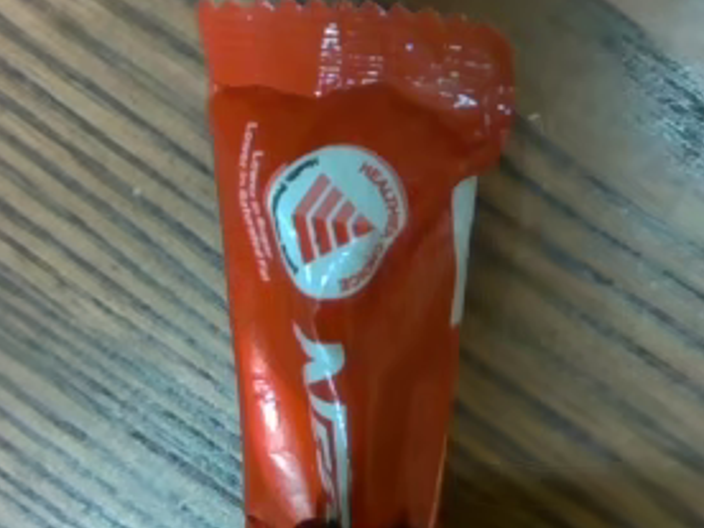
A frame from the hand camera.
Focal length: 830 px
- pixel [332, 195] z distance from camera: 3 inches
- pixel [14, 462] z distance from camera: 4 inches
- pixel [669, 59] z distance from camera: 4 inches
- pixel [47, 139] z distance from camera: 4 inches
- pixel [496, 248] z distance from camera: 4 inches
